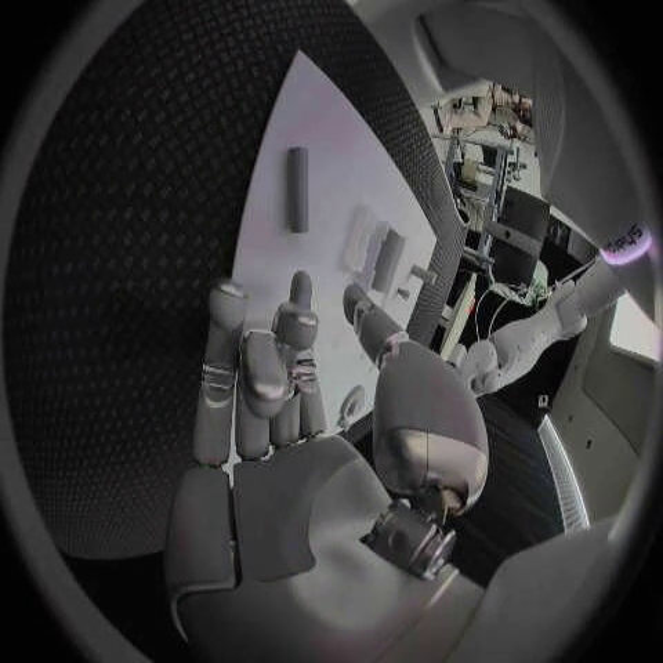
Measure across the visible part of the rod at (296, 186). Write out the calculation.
Actual span ≈ 5.1 cm
Edges: (296, 147), (296, 232)
Span in pixels = 232 − 147 = 85 px
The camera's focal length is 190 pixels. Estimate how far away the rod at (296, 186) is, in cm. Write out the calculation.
Depth = focal length × actual span ÷ span in pixels = 190 × 5.1 ÷ 85 = 11.4 cm
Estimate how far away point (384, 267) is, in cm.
20.6
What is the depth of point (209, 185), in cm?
9.4
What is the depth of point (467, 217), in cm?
46.0
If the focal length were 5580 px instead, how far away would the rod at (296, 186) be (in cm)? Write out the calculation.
Depth = focal length × actual span ÷ span in pixels = 5580 × 5.1 ÷ 85 = 334.8 cm
